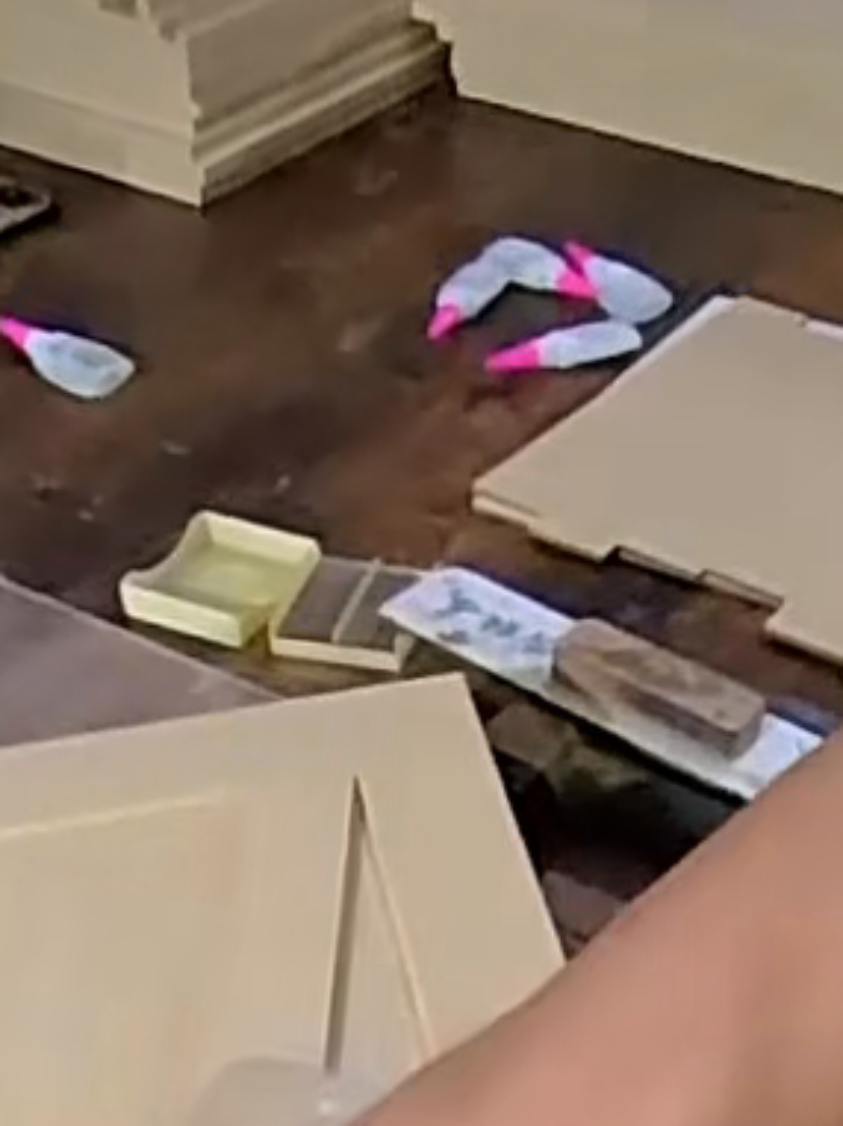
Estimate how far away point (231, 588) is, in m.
0.911
